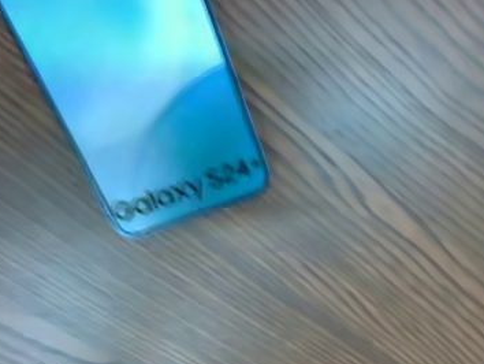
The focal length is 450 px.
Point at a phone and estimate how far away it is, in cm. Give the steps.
Location: (123, 45)
Opposite edges: (59, 116), (227, 53)
Span in the image = √((227 − 59)² + (116 − 53)²) = 179 px
Actual span ≈ 7.4 cm
Depth = focal length × actual span ÷ span in the image = 450 × 7.4 ÷ 179 = 18.6 cm
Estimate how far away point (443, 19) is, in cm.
19.2
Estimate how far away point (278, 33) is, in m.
0.19
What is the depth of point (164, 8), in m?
0.17
